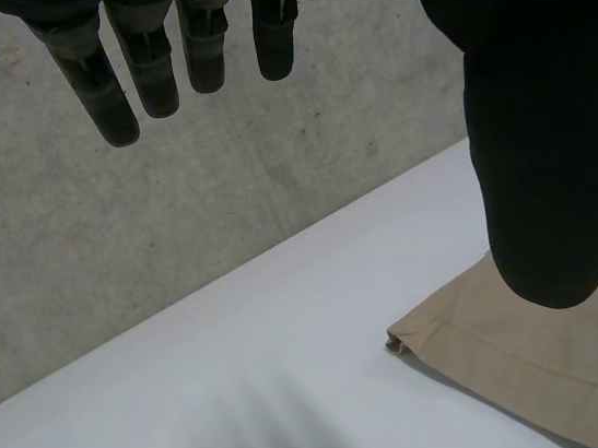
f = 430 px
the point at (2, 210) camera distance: 0.577 metres
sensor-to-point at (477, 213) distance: 0.520 metres
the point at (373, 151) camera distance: 0.799 metres
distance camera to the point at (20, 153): 0.580 metres
